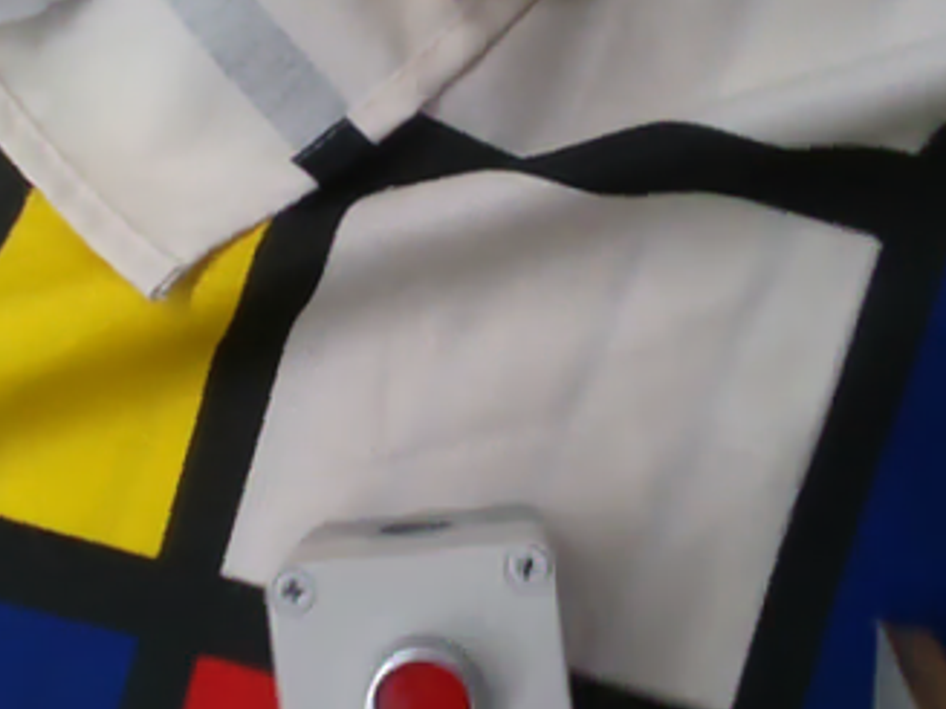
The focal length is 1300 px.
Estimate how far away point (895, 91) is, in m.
0.373
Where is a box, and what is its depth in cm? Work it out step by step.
Pixel: (418, 669)
Edges: (279, 686), (561, 658)
Span in the image = √((561 − 279)² + (686 − 658)²) = 283 px
Actual span ≈ 7.2 cm
Distance from the camera = focal length × actual span ÷ span in the image = 1300 × 7.2 ÷ 283 = 33.1 cm
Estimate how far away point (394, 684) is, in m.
0.320
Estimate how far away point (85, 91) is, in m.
0.390
